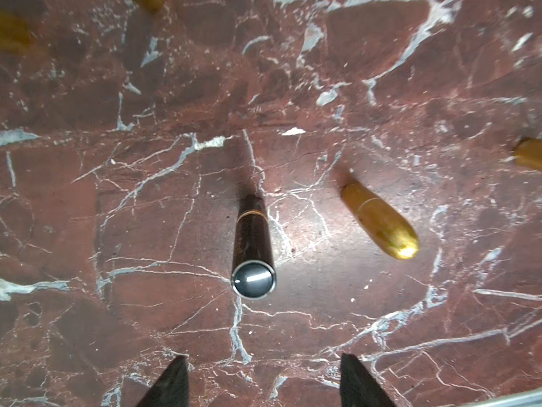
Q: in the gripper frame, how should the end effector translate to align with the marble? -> Left: 12.4 centimetres / up: 3.9 centimetres
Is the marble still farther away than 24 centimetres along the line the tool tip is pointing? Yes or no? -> No
